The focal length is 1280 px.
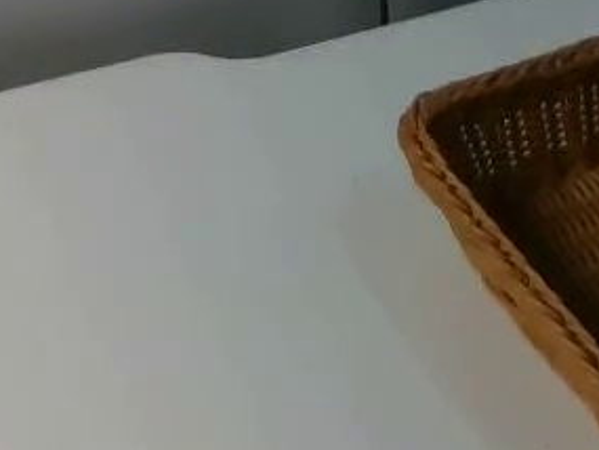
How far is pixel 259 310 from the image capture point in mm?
604

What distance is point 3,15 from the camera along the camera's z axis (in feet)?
2.46

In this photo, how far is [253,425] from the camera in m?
0.55

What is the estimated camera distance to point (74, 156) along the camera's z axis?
0.70 metres

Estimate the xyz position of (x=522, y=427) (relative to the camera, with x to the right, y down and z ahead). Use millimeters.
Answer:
(94, 86, 536)

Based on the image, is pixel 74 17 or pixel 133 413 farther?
pixel 74 17

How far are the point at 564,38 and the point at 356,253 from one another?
214mm

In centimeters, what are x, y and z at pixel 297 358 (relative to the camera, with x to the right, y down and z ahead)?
(-0.1, 6.0, 57.8)

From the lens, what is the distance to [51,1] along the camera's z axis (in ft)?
2.47

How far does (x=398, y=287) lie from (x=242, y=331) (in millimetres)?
76

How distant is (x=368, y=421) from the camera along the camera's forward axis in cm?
54.7

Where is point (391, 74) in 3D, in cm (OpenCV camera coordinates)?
(5.3, -8.5, 73.7)

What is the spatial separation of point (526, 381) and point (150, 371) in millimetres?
167

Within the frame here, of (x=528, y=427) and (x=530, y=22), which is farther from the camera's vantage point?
(x=530, y=22)

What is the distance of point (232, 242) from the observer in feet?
2.10

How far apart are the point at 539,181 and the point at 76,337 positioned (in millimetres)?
234

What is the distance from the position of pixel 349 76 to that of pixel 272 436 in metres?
0.26

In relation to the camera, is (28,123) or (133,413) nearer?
(133,413)

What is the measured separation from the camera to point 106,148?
70.6 cm

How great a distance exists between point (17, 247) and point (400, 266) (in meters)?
0.19

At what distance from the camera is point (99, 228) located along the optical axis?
65.8cm
